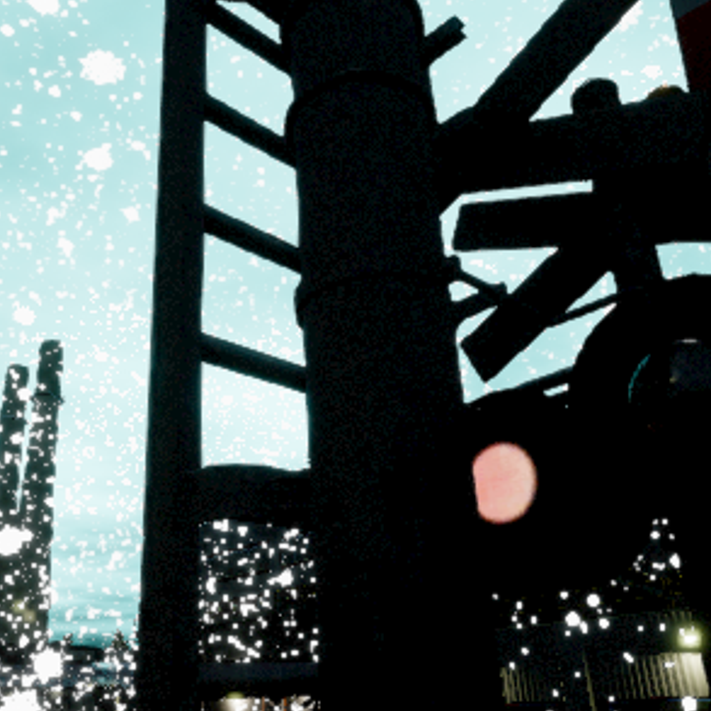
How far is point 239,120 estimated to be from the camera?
110 inches

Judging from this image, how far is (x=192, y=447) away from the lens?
2110mm

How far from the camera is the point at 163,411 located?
220 cm

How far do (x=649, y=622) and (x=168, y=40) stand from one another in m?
26.3

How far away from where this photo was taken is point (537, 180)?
2754 mm

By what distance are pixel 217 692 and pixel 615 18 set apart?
8.01 feet

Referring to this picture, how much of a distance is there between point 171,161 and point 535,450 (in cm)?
165

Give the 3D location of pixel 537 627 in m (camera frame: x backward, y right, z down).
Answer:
(-27.67, 6.26, 9.53)

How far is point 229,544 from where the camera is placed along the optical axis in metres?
53.2

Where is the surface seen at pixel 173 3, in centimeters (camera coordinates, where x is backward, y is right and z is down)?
(-287, -69, -131)

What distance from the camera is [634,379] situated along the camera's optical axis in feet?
7.77

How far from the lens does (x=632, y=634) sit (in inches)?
1001

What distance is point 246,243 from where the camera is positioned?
8.67 feet

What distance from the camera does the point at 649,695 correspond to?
80.7 feet

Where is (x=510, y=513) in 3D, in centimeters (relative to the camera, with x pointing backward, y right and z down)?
(-304, 59, 61)
